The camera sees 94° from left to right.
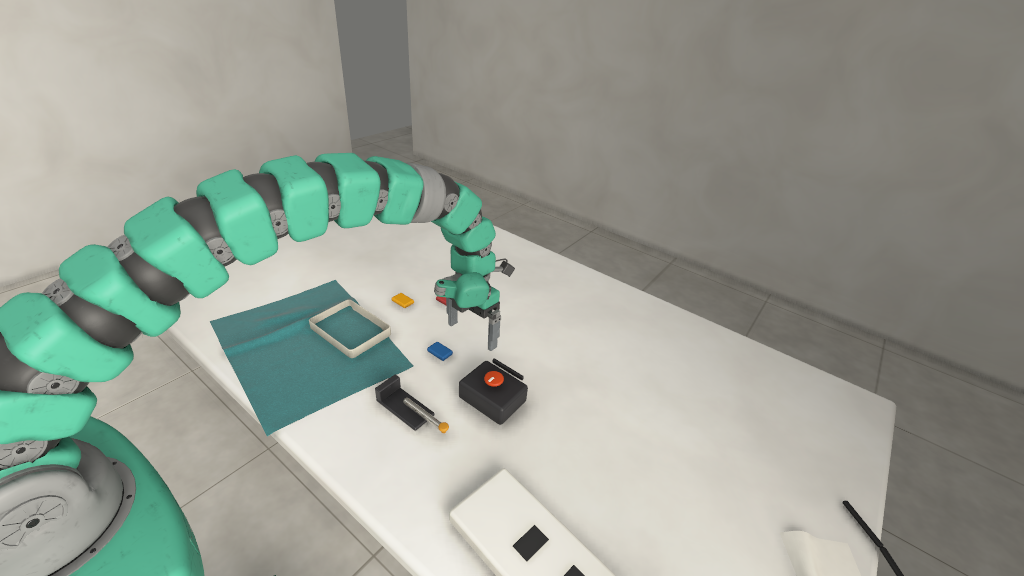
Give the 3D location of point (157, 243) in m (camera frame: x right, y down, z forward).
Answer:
(-0.383, -0.048, 0.515)

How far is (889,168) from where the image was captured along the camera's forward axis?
2.293 meters

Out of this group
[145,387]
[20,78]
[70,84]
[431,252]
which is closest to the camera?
[431,252]

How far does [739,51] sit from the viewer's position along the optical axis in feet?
8.101

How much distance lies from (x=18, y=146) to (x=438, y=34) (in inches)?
100.96

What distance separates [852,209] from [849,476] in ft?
6.395

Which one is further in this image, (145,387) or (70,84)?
(70,84)

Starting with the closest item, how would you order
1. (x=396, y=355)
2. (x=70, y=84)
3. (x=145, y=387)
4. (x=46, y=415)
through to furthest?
(x=46, y=415) → (x=396, y=355) → (x=145, y=387) → (x=70, y=84)

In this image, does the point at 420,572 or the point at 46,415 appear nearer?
the point at 46,415

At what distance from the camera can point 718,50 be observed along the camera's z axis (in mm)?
2525

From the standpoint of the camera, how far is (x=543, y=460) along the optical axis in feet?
3.241

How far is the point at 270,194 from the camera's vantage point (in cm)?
57.8

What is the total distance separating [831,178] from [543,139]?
70.63 inches

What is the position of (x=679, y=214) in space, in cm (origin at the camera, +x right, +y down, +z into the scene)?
(106.7, -46.8, 303.8)

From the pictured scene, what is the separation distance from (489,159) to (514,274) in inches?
97.82

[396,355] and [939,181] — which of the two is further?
[939,181]

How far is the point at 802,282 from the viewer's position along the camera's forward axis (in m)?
2.753

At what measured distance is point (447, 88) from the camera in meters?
3.783

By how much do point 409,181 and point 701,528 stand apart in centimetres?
81.3

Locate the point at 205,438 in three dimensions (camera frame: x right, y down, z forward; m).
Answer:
(-1.150, 0.565, 1.789)

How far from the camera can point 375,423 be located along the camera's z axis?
103.2 cm

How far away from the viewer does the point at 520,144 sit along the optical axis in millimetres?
3574

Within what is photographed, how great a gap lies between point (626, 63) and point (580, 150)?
24.59 inches
